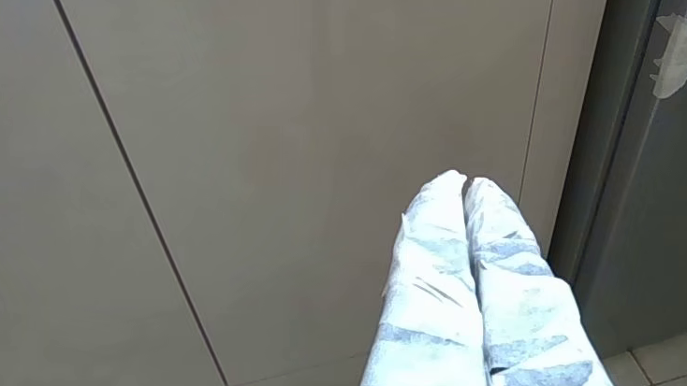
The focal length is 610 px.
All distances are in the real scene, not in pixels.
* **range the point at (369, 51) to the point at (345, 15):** 4.3 cm
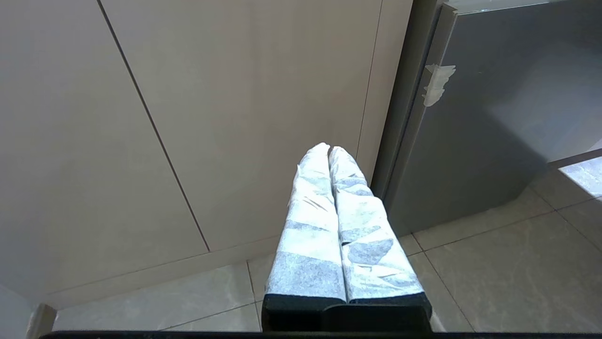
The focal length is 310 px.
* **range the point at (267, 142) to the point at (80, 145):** 33.8 cm
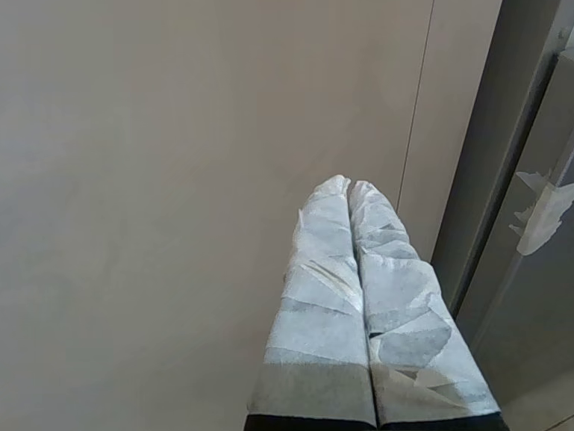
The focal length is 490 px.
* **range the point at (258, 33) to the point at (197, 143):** 7.9 cm
